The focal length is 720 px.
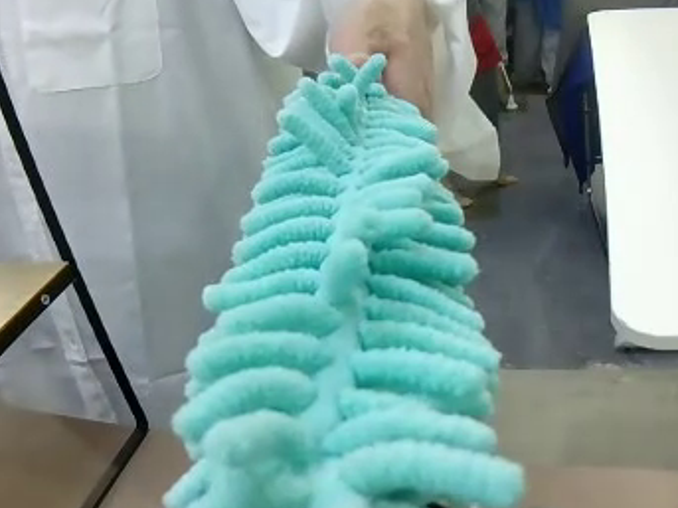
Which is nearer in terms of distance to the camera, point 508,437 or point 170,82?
point 170,82

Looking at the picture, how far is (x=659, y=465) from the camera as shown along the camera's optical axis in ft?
4.422

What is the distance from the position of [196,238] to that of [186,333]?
0.331ft

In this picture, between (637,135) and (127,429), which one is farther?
(637,135)

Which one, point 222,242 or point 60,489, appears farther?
point 222,242

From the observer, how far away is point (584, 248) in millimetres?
2128

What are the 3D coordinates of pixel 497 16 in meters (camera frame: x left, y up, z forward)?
(-0.716, 1.061, 3.027)

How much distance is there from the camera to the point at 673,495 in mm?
396

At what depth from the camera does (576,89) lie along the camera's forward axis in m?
2.215

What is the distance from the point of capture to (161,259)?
0.671 meters

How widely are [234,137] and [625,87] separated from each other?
0.663 meters

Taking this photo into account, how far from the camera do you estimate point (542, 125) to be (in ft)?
9.821

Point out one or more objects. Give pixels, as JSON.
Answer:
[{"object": "teal fluffy duster", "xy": [340, 342]}]

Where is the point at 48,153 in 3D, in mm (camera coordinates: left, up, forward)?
(264, 92, 608)

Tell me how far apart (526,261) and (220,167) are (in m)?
1.615

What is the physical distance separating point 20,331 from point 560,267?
185.6cm

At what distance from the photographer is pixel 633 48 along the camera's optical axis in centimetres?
117.9

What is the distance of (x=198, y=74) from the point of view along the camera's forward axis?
62.7 centimetres
